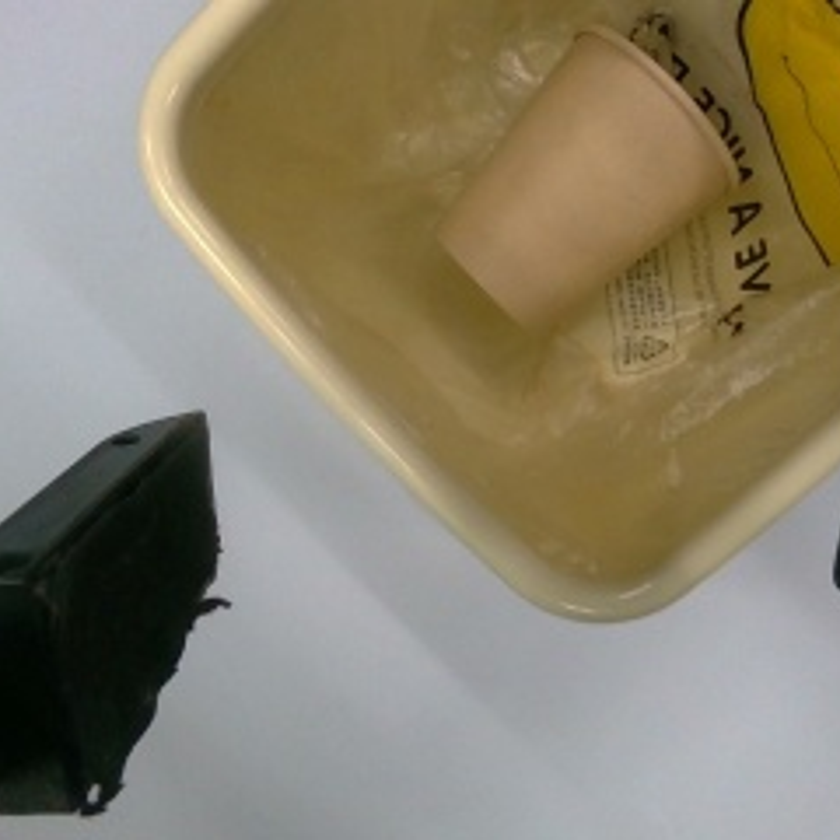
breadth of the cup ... 0.08 m
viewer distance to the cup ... 0.23 m
